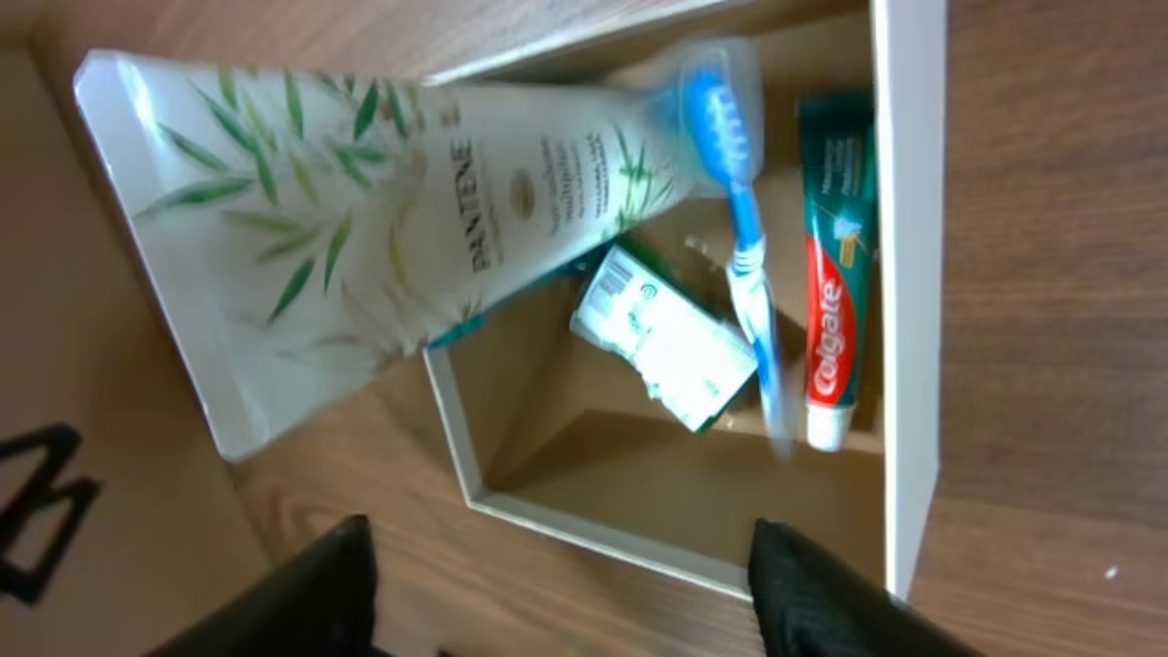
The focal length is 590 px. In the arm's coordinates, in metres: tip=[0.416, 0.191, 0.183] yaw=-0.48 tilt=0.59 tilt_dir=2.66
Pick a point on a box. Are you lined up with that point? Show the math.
Box: at (581, 464)
Going straight down, the gripper lands at: (833, 263)
Offset right in the picture ≈ -0.095 m
Offset up in the picture ≈ -0.116 m
Picture right, in the arm's axes = (cos(yaw), sin(yaw)) = (cos(-0.48), sin(-0.48)) = (0.887, -0.462)
Picture up, in the arm's axes = (-sin(yaw), cos(yaw)) = (0.462, 0.887)
Move = offset right * picture right + offset up * picture up = -0.095 * (0.887, -0.462) + (-0.116) * (0.462, 0.887) = (-0.138, -0.059) m
Goal = tip + move = (0.416, 0.191) + (-0.138, -0.059) = (0.278, 0.132) m
Length of the move = sqrt((-0.138)^2 + (-0.059)^2) = 0.150 m
Lined up (within 0.02 m)? 0.150 >= 0.02, so no
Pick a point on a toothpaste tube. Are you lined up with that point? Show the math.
Toothpaste tube: at (836, 139)
Going straight down, the gripper lands at: (833, 263)
Offset right in the picture ≈ -0.009 m
Offset up in the picture ≈ 0.044 m
Picture right, in the arm's axes = (cos(yaw), sin(yaw)) = (cos(-0.48), sin(-0.48)) = (0.887, -0.462)
Picture up, in the arm's axes = (-sin(yaw), cos(yaw)) = (0.462, 0.887)
Move = offset right * picture right + offset up * picture up = -0.009 * (0.887, -0.462) + 0.044 * (0.462, 0.887) = (0.012, 0.043) m
Goal = tip + move = (0.416, 0.191) + (0.012, 0.043) = (0.428, 0.234) m
Length of the move = sqrt(0.012^2 + 0.043^2) = 0.045 m
Lined up (within 0.02 m)? 0.045 >= 0.02, so no
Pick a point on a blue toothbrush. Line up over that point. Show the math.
Blue toothbrush: at (712, 112)
Going straight down, the gripper lands at: (833, 263)
Offset right in the picture ≈ -0.042 m
Offset up in the picture ≈ 0.053 m
Picture right, in the arm's axes = (cos(yaw), sin(yaw)) = (cos(-0.48), sin(-0.48)) = (0.887, -0.462)
Picture up, in the arm's axes = (-sin(yaw), cos(yaw)) = (0.462, 0.887)
Move = offset right * picture right + offset up * picture up = -0.042 * (0.887, -0.462) + 0.053 * (0.462, 0.887) = (-0.013, 0.066) m
Goal = tip + move = (0.416, 0.191) + (-0.013, 0.066) = (0.403, 0.257) m
Length of the move = sqrt((-0.013)^2 + 0.066^2) = 0.067 m
Lined up before the move (within 0.02 m)? 0.067 >= 0.02, so no
